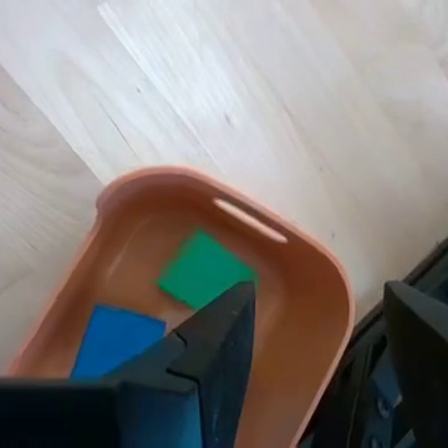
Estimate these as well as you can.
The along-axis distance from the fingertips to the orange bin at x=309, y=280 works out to 0.069 m.
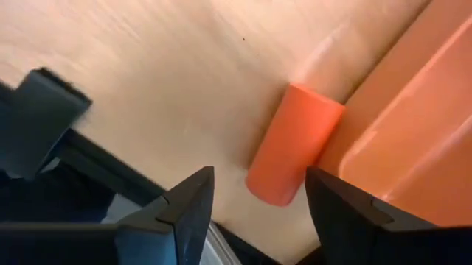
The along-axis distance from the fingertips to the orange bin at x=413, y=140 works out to 0.040 m.
